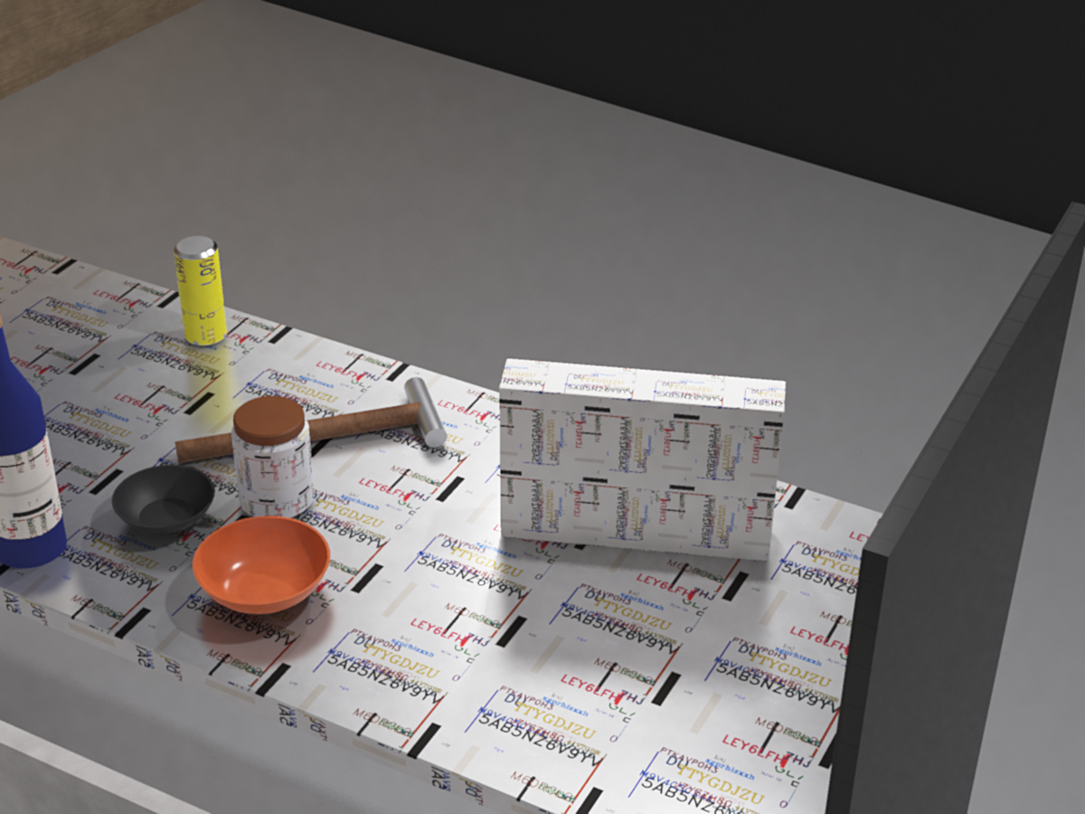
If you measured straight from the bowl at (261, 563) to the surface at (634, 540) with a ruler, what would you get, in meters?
0.40 metres
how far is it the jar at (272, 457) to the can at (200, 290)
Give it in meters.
0.37 metres
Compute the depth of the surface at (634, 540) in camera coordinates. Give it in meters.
1.98 metres
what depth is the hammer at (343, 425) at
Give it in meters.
2.14 metres
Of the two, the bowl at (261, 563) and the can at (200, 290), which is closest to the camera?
the bowl
